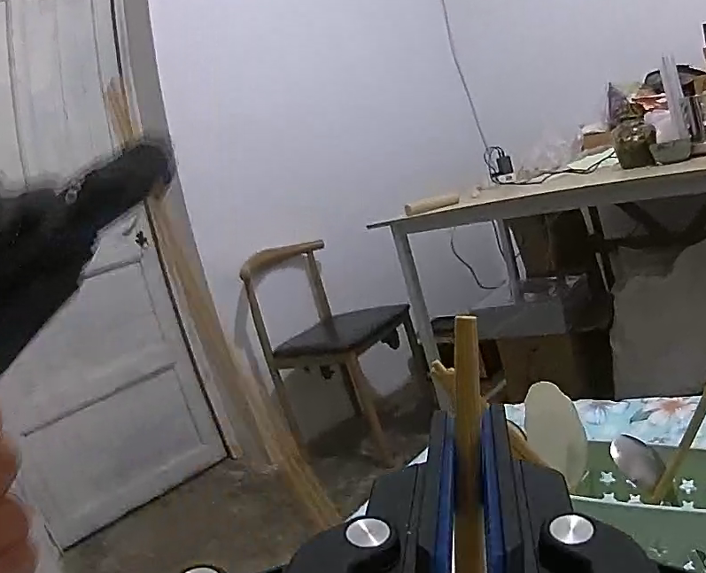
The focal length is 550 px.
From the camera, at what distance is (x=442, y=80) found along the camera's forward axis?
260.8 centimetres

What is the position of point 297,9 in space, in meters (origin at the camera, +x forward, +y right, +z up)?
(2.055, -0.275, 1.136)

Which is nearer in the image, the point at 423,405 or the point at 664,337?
the point at 664,337

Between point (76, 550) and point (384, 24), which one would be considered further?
point (384, 24)

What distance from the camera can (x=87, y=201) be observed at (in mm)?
176

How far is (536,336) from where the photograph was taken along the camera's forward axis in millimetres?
1486

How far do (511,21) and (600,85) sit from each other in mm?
579

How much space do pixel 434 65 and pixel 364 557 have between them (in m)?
2.780

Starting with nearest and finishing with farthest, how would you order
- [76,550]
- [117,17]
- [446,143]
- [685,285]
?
1. [685,285]
2. [76,550]
3. [117,17]
4. [446,143]

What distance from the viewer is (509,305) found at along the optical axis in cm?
152.9

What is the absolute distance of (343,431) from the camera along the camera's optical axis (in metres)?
1.964

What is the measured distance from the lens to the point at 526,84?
8.016ft

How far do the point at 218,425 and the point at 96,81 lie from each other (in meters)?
1.353

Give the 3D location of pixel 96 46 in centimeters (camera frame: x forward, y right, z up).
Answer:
(173.9, -99.9, 87.2)

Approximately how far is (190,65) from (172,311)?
2.861 ft

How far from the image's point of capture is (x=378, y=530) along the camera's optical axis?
0.269 feet

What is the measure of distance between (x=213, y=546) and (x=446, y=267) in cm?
159.7

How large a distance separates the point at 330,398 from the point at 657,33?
2033 millimetres

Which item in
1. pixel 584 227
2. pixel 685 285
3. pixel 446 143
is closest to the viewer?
pixel 685 285

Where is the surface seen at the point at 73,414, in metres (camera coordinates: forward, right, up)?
(1.664, -0.980, -0.422)

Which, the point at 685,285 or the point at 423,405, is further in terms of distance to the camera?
the point at 423,405

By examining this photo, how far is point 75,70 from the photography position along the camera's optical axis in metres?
1.696

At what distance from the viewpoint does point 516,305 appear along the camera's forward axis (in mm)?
1514
